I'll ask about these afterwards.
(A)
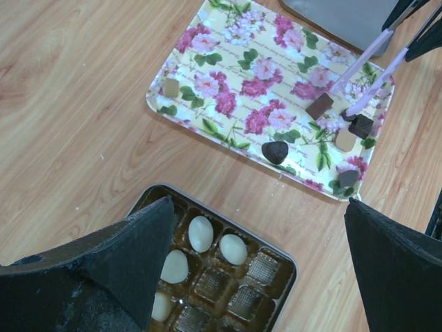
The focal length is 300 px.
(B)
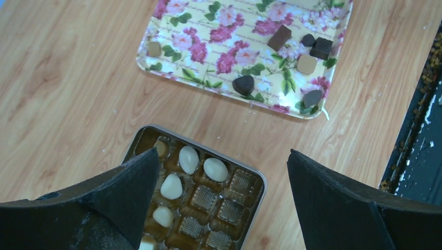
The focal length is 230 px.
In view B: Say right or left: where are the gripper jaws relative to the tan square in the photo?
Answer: left
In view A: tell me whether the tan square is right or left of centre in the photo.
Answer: right
